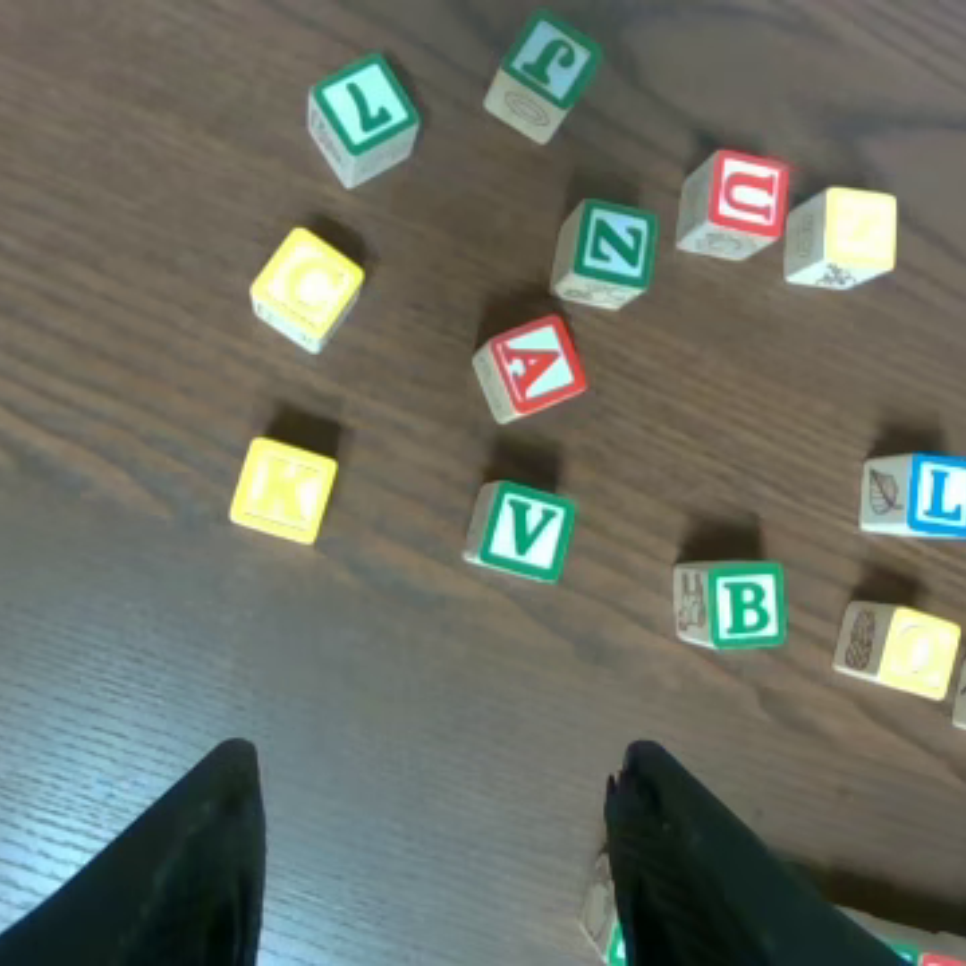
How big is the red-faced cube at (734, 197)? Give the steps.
Physical span ≈ 3.8 cm
Opposite edges: (724, 256), (743, 153)
Span in the image = √((743 − 724)² + (256 − 153)²) = 105 px
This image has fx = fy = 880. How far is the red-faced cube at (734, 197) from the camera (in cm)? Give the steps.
Distance from the camera = focal length × physical span ÷ span in the image = 880 × 3.8 ÷ 105 = 31.8 cm
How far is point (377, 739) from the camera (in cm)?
32.7
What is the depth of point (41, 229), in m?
0.319
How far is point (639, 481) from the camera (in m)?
0.348
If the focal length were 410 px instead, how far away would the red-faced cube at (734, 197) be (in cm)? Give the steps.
Distance from the camera = focal length × physical span ÷ span in the image = 410 × 3.8 ÷ 105 = 14.8 cm
